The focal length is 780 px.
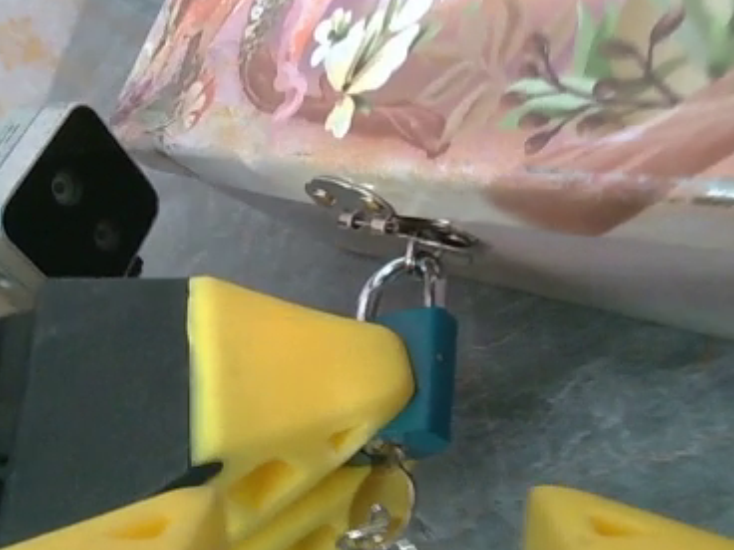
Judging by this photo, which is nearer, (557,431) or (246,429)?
(246,429)

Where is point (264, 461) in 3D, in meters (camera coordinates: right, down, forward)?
(-0.016, 0.028, 0.121)

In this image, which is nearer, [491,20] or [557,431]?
[491,20]

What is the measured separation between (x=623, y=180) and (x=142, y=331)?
0.080 meters

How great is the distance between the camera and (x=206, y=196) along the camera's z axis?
14.60 inches

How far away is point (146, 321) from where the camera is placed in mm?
130

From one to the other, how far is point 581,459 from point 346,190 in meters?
0.086

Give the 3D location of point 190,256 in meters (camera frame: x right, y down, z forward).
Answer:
(-0.081, -0.009, 0.361)

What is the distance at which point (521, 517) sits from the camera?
0.600 ft

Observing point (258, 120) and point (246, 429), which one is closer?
point (246, 429)

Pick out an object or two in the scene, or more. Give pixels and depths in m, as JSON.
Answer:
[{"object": "key", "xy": [387, 513], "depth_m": 0.149}, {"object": "padlock", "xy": [425, 375], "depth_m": 0.139}]

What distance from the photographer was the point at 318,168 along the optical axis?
140 millimetres

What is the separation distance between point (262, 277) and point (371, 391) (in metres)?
0.182

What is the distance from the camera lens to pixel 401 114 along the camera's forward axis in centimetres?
12.5

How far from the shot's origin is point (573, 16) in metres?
0.103

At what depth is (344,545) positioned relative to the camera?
0.485ft

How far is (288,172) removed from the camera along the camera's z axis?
0.493 feet

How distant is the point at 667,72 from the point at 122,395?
0.296 ft
